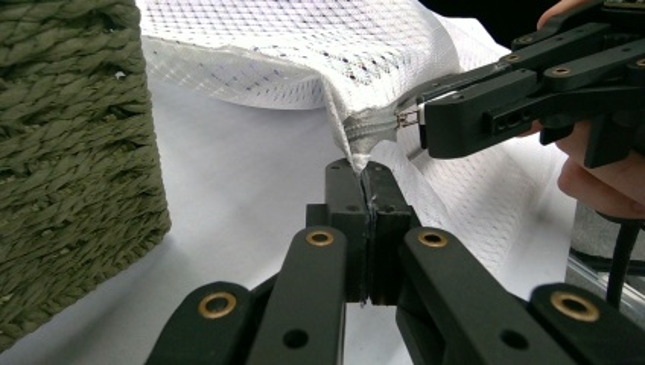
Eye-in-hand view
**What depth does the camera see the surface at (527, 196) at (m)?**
0.230

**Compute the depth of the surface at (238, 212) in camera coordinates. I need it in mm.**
157

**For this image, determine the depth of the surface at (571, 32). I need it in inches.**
5.3

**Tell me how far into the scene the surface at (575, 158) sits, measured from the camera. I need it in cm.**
16.8

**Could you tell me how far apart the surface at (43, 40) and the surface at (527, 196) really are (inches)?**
10.3

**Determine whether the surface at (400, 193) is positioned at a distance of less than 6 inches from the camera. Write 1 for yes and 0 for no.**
1

